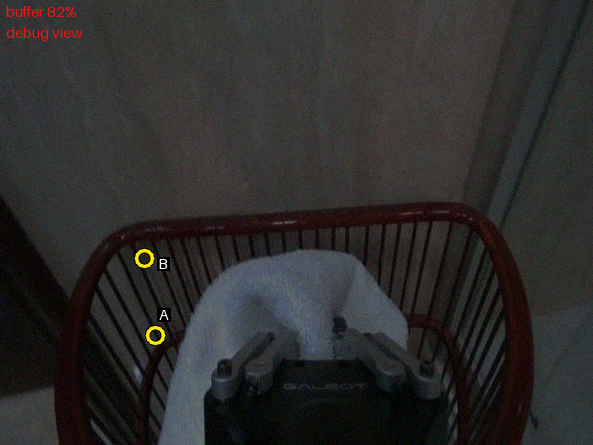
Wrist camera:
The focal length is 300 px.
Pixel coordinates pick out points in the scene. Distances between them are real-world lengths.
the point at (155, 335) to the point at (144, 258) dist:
3.8 inches.
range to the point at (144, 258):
13.2 inches.
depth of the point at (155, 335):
15.3 inches.
